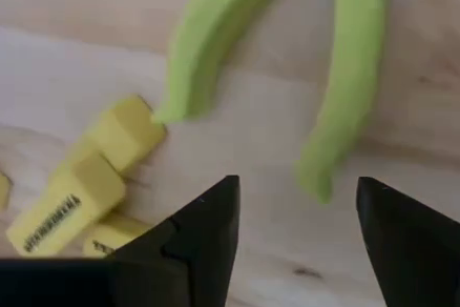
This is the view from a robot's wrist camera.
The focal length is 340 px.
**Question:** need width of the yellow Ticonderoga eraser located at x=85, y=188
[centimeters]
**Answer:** Approximately 2.2 centimeters

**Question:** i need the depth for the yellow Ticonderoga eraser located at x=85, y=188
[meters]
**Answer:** Approximately 0.127 meters

